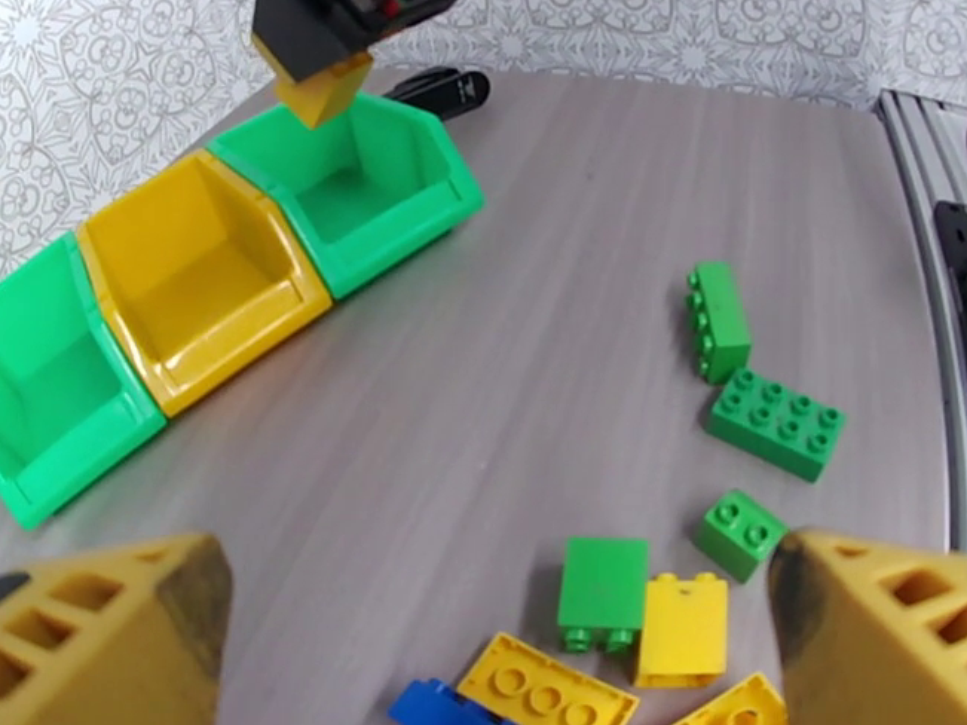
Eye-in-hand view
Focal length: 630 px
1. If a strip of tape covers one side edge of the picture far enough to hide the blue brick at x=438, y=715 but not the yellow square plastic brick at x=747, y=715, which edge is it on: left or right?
Left
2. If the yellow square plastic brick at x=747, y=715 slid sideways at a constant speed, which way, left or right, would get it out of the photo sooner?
Right
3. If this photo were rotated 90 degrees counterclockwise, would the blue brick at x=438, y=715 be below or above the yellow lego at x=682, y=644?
Below
